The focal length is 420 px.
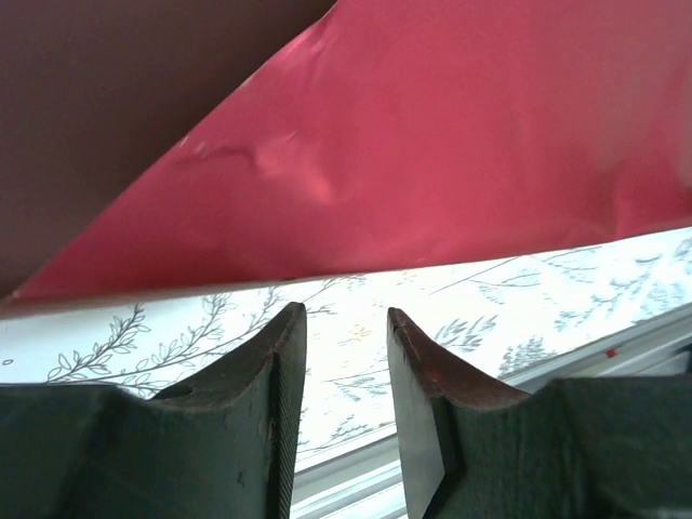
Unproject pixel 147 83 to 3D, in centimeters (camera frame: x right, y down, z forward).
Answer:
(-6.4, -5.8, 13.8)

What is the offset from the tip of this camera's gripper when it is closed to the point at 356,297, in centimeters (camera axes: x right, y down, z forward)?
(0.6, -0.1, 5.0)

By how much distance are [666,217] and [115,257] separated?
336 millimetres

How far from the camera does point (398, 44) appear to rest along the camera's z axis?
0.17 meters

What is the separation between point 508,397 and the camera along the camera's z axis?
68 millimetres

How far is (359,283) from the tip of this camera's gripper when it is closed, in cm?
4.9

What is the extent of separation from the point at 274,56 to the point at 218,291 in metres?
0.09

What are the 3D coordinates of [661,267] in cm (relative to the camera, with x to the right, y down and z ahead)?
(23.6, 0.5, 30.9)

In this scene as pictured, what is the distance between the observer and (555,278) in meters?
0.26

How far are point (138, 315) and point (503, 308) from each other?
192 millimetres

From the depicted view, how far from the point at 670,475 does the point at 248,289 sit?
15.7 cm

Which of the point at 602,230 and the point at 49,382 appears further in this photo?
the point at 602,230

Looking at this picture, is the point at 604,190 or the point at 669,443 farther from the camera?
the point at 604,190

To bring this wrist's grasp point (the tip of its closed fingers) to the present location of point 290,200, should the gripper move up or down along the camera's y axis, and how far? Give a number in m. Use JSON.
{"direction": "up", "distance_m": 0.042}

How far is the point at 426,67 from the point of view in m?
0.18

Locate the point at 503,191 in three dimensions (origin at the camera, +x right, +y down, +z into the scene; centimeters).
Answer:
(8.3, -3.5, 21.7)

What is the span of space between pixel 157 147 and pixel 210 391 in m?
0.10

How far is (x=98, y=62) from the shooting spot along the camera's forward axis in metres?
0.13

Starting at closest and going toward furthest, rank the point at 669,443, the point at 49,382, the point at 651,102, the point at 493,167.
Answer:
the point at 669,443 < the point at 49,382 < the point at 493,167 < the point at 651,102

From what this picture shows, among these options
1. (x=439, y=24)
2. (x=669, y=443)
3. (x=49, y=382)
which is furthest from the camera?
(x=439, y=24)

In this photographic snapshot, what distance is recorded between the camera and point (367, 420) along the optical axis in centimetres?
22.6

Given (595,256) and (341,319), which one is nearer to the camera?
(341,319)

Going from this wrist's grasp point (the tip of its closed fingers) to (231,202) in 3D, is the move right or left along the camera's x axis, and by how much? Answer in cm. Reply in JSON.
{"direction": "left", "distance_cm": 4.3}

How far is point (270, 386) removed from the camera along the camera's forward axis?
8.8 cm

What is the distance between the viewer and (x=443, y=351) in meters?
0.10

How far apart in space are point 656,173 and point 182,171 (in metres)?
0.28

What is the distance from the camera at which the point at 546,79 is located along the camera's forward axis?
0.20 m
